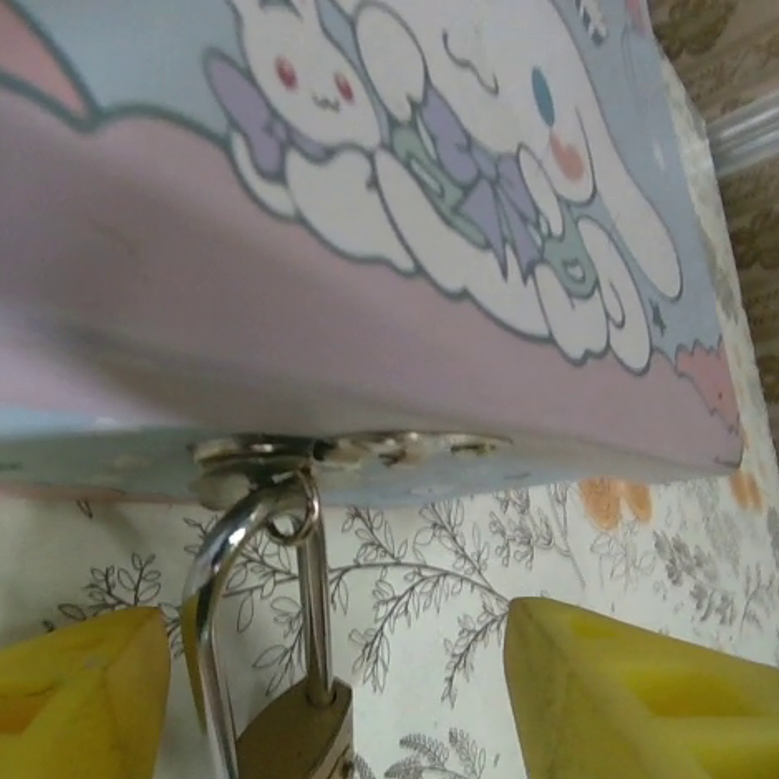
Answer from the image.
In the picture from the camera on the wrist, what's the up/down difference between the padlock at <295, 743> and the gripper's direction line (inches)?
Down: 0.7 in.
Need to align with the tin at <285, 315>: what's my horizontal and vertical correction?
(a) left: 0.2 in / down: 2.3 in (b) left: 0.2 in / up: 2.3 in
b
